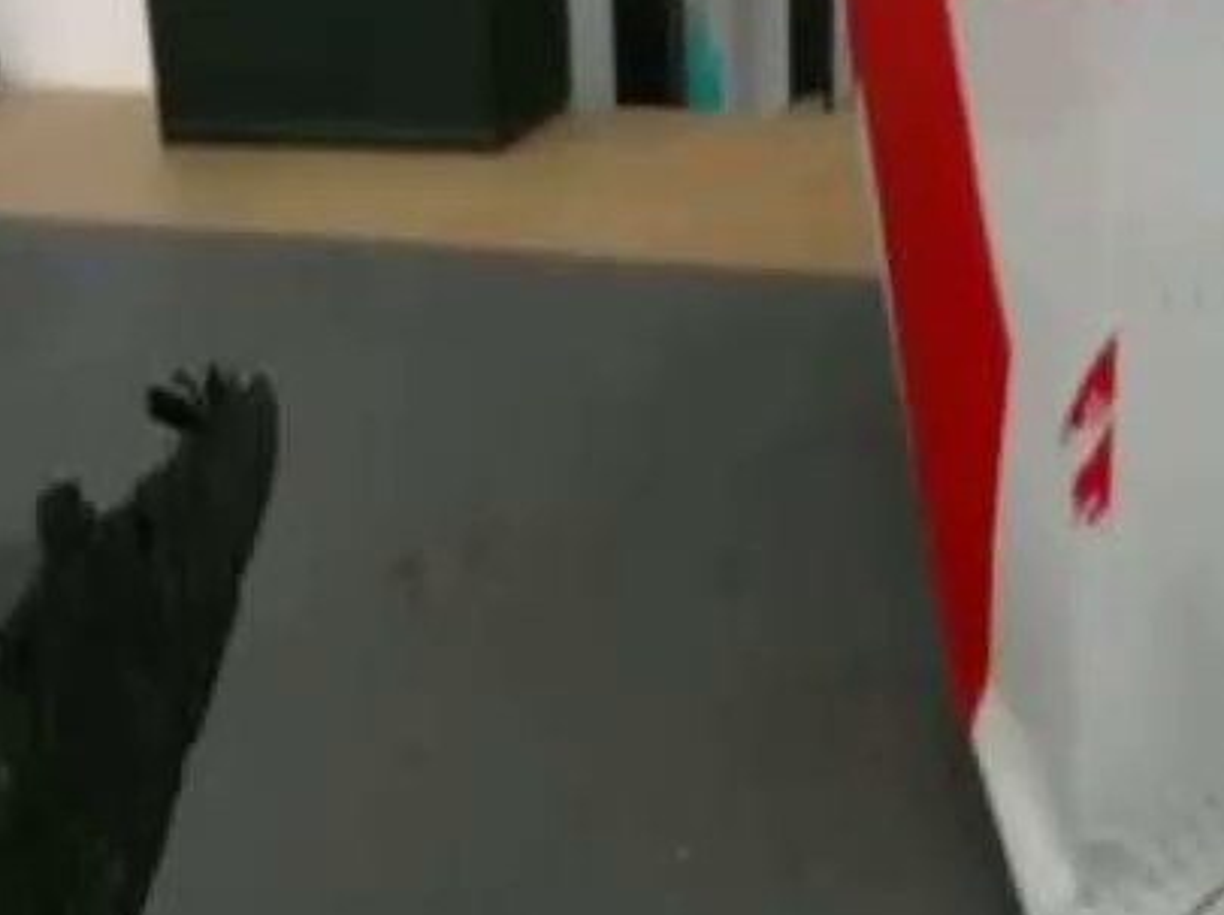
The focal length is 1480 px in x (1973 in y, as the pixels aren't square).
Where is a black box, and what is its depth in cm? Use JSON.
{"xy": [312, 16], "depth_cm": 78.3}
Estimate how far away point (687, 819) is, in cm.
31.6
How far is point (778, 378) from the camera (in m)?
0.510
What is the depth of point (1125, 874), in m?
0.255
